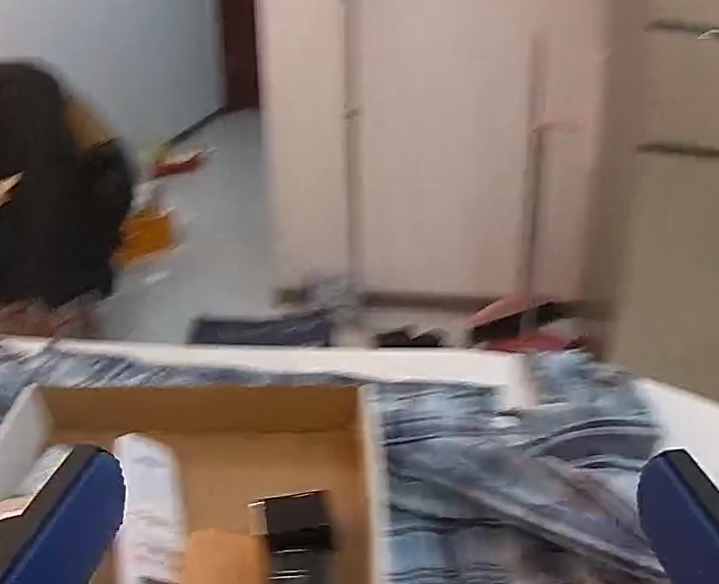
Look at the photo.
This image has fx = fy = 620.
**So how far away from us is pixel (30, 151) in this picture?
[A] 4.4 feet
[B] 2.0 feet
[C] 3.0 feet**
A

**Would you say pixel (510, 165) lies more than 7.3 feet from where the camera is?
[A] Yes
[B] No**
B

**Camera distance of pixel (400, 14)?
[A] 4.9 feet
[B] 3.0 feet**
A

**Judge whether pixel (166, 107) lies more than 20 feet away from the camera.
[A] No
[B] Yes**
A

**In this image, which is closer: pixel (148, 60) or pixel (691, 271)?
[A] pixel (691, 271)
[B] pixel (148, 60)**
A

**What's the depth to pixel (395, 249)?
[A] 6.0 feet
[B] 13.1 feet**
A

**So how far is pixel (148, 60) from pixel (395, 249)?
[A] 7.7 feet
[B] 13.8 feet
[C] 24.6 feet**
A

